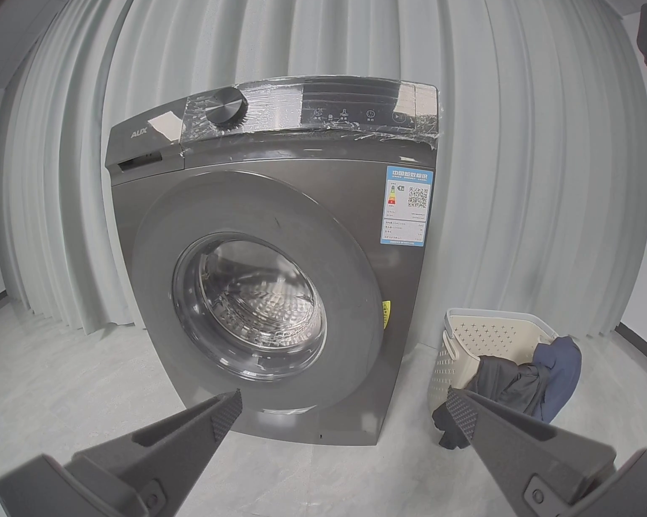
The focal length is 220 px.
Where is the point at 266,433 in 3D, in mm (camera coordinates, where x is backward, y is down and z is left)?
(-504, 500, 174)

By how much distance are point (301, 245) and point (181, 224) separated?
0.661 feet

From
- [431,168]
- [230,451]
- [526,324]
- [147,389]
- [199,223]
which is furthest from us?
[147,389]

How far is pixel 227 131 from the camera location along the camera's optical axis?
0.28 metres

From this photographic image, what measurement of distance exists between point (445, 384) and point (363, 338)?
0.42m

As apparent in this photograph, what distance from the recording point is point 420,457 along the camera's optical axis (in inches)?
17.40

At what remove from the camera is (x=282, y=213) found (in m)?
0.28

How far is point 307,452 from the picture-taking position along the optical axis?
48.7 cm

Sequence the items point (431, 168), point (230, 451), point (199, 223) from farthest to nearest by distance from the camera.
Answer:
point (230, 451) → point (199, 223) → point (431, 168)

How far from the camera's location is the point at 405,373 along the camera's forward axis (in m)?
0.78

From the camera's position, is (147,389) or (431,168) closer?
(431,168)

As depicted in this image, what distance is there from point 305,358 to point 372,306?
0.19 metres

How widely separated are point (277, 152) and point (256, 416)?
60.3cm

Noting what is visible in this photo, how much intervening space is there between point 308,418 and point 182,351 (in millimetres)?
336

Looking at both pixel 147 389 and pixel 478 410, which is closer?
pixel 478 410

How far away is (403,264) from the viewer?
0.32 meters

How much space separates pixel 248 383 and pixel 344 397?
0.674 ft

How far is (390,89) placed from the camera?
0.25 meters

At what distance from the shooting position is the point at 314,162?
0.949 ft

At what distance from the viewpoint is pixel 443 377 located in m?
0.54

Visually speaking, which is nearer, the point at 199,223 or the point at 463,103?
the point at 199,223

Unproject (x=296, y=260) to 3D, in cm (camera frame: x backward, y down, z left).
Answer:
(-31.4, 0.3, 3.9)

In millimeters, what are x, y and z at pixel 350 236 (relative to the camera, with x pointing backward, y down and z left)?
(-275, -28, -34)
